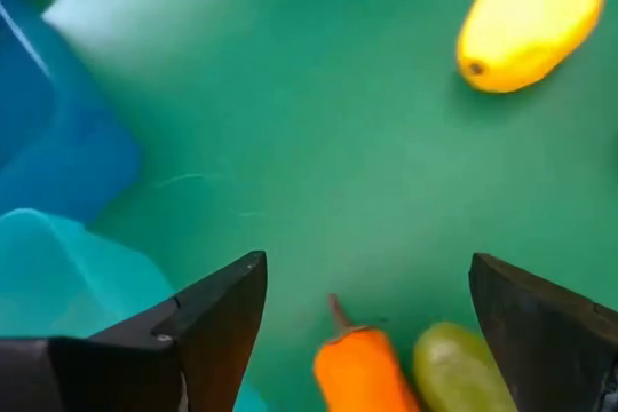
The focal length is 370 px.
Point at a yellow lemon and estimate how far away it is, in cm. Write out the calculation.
Location: (521, 34)
Opposite edges: (457, 46), (578, 46)
Span in pixels = 578 - 457 = 121 px
Physical span ≈ 5.9 cm
Distance = focal length * physical span / span in pixels = 370 * 5.9 / 121 = 18.0 cm
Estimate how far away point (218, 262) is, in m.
0.21
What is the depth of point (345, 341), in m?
0.17
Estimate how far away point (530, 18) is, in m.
0.18
